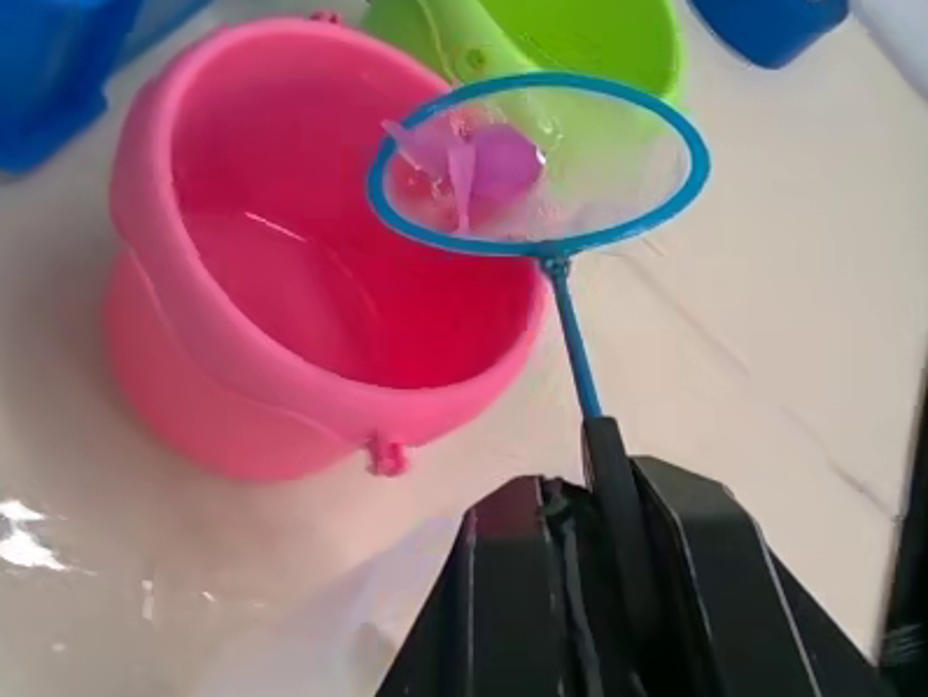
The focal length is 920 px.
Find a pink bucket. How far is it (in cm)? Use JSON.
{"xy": [255, 208], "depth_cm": 28.0}
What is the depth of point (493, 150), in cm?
22.8
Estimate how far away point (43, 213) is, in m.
0.266
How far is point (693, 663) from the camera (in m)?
0.063
